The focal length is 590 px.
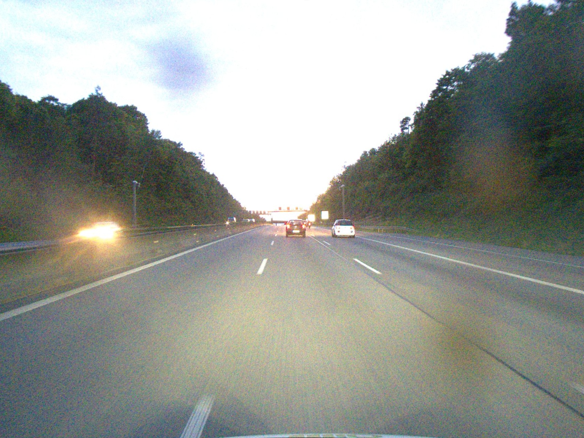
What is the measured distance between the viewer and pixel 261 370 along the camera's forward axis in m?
5.92

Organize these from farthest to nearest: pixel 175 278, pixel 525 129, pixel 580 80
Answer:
1. pixel 525 129
2. pixel 580 80
3. pixel 175 278

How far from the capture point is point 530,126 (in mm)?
52542

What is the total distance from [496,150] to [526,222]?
18589 mm

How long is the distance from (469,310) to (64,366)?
6.58 meters

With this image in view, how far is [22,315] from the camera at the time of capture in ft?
30.5

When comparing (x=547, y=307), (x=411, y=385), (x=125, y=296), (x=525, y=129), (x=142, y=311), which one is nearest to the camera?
(x=411, y=385)

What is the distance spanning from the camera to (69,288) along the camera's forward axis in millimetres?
12721

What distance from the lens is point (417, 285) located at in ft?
45.1

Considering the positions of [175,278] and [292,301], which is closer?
[292,301]

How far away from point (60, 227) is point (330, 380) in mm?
74856

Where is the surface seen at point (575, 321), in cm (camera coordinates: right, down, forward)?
(426, 147, 875)

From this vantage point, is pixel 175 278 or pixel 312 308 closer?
pixel 312 308

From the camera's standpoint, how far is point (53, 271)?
43.1ft

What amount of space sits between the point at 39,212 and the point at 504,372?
265 ft

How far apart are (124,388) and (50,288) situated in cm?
796

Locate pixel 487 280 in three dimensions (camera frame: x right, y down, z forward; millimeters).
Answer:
(4969, 1485, 14873)

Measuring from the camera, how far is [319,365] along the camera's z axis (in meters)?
6.14

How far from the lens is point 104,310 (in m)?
9.98

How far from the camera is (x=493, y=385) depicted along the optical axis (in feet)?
17.7

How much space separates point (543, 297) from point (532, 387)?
6835 millimetres

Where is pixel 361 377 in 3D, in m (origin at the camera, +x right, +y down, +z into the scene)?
(0.68, 1.47, 5.72)

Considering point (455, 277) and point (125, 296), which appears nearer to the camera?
point (125, 296)
